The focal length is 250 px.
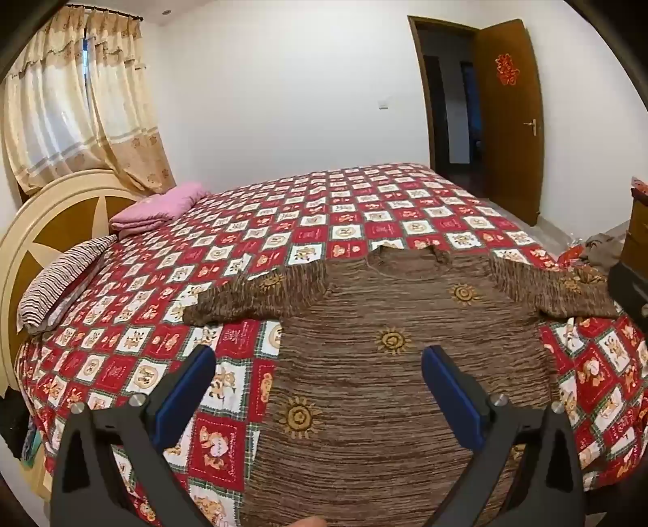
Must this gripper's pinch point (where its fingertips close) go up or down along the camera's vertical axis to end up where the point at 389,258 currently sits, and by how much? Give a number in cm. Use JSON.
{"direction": "up", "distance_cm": 7.0}

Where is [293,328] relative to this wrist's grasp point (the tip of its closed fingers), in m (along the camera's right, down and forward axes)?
(-0.035, 0.048, 0.251)

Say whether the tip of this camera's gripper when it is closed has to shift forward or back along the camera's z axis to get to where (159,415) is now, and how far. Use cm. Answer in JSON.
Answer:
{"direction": "back", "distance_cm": 7.0}

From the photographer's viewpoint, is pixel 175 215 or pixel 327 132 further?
pixel 327 132

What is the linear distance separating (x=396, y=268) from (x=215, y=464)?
451 mm

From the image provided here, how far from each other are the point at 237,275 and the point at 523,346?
558 millimetres

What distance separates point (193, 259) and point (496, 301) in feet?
2.555

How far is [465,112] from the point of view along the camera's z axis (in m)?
2.925

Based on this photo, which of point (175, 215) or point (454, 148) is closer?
point (175, 215)

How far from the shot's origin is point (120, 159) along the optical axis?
1.194m

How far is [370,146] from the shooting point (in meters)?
2.086

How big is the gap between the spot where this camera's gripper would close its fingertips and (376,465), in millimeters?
192

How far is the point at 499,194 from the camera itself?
6.745 feet

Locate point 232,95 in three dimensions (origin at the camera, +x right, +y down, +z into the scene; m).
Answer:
(-0.747, -1.608, 1.685)

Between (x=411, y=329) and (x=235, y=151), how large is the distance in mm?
2217

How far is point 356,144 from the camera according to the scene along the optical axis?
2.074 meters

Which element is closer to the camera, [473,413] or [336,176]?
[473,413]

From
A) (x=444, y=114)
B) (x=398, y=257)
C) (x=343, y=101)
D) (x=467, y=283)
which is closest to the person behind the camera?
(x=467, y=283)

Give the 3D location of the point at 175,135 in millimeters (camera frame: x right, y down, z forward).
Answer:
(-1277, -1275, 1720)

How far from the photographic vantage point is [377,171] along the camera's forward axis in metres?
1.229

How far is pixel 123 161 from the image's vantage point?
1220mm

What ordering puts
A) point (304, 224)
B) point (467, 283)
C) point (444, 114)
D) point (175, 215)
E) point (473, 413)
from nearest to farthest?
1. point (473, 413)
2. point (467, 283)
3. point (304, 224)
4. point (175, 215)
5. point (444, 114)

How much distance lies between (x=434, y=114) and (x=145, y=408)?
437.1 centimetres

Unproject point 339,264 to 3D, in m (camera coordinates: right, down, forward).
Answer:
(0.049, -0.023, 0.518)

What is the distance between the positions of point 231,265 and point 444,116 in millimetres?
4156

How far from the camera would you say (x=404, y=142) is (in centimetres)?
204.6

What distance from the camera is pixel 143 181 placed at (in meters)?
1.438
